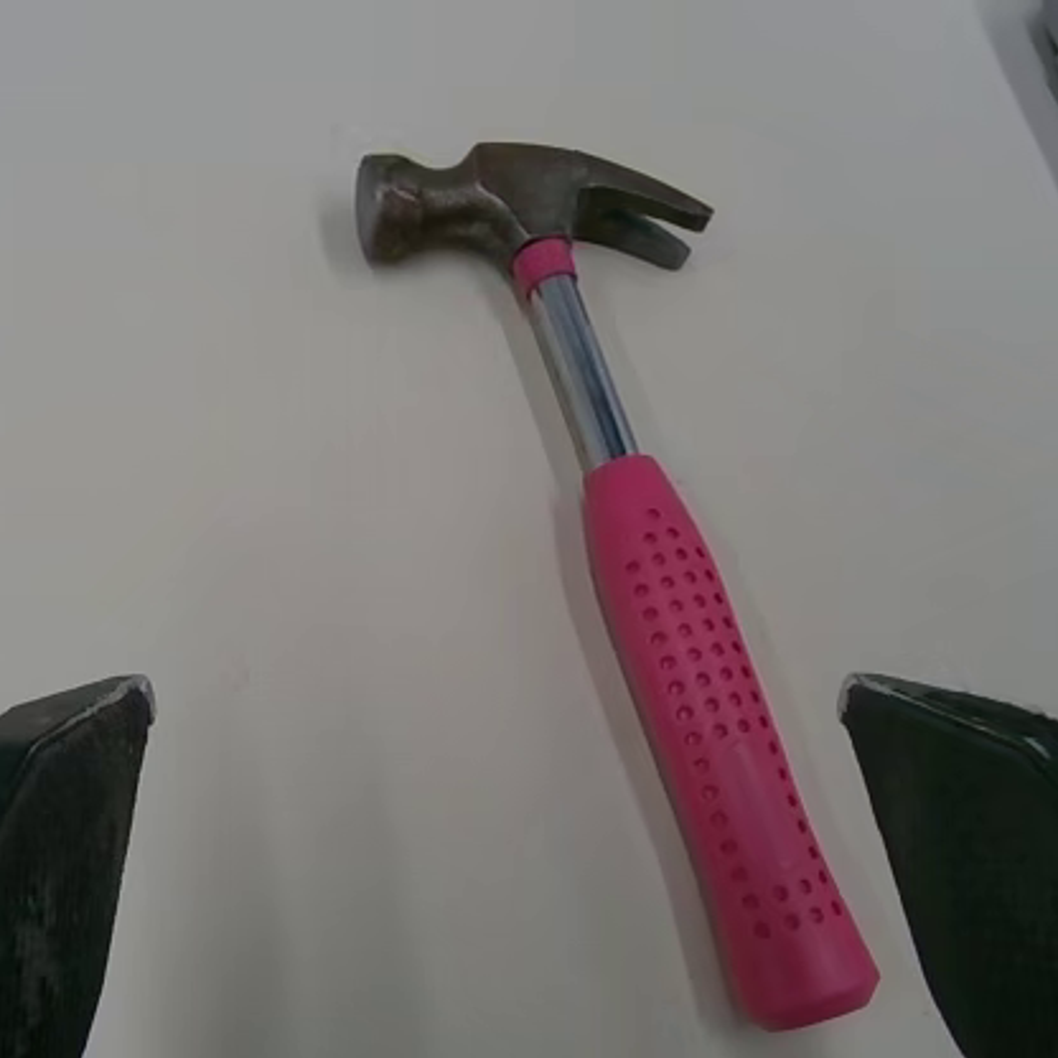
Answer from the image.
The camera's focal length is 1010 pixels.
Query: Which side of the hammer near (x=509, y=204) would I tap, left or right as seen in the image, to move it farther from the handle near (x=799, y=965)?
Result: right
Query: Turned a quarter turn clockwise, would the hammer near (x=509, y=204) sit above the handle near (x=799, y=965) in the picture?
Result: yes
